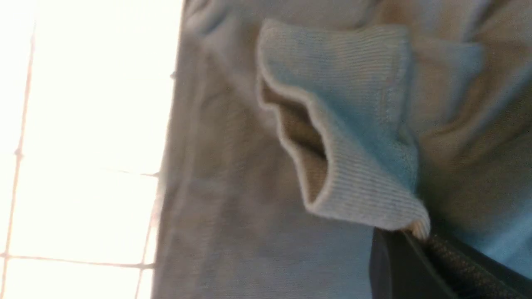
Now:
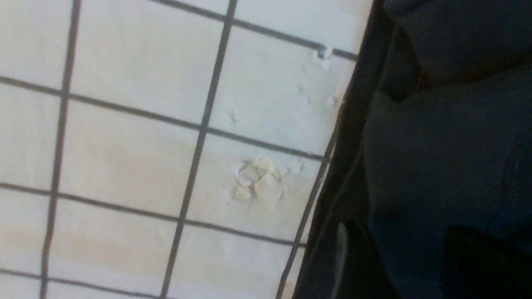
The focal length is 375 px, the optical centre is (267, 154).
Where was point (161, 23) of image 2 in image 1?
out of view
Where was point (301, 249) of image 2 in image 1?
[148, 270]
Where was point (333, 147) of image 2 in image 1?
[167, 163]
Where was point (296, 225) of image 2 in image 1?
[139, 244]
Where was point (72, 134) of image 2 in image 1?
out of view
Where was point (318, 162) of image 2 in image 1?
[153, 179]
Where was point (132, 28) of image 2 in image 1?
out of view
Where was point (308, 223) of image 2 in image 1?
[151, 240]
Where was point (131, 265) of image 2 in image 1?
out of view
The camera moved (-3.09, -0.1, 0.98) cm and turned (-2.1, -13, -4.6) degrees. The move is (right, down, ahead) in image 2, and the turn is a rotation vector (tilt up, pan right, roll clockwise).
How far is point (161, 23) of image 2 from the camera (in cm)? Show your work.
Same point in image 1: out of view, so can't triangulate
Depth by eye ≈ 12.6 cm
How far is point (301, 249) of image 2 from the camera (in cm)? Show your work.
Same point in image 1: (148, 270)
Lens distortion: small
Without the rotation = (148, 270) rotated by (2.1, 13, 4.6) degrees = (230, 244)
Shift in x = 230 - 301 = -71 px
Pixels from centre = 230 - 267 = -37 px
Depth = (focal length * move right - pixels from centre * move ahead) / shift = (375 * (-3.09) - (-37) * 0.98) / (-71) = (-1158.75 - (-36.26)) / (-71) = -1122.49 / (-71) = 15.8 cm
